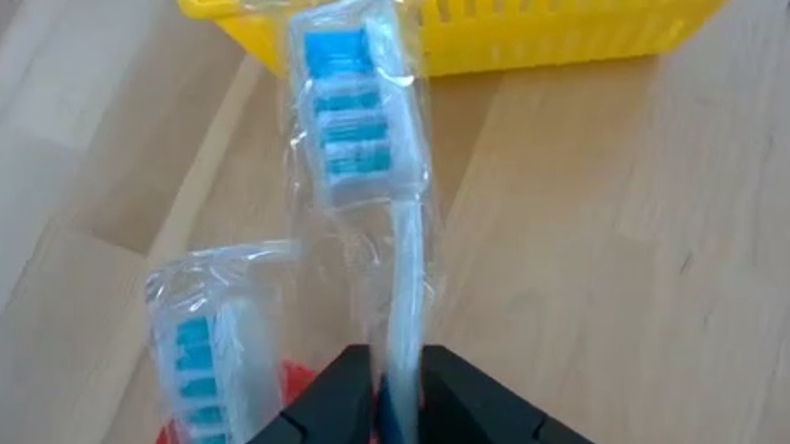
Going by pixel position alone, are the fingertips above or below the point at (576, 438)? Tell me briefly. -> The fingertips appear above the point at (576, 438) in the picture.
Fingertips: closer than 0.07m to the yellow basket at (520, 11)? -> nope
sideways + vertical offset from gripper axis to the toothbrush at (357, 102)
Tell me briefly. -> 0.01m to the left and 0.05m up, roughly.
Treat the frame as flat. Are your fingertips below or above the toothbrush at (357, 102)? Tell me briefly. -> The fingertips appear below the toothbrush at (357, 102) in the frame.
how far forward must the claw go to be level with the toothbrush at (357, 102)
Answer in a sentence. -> I'd say 0.02m.
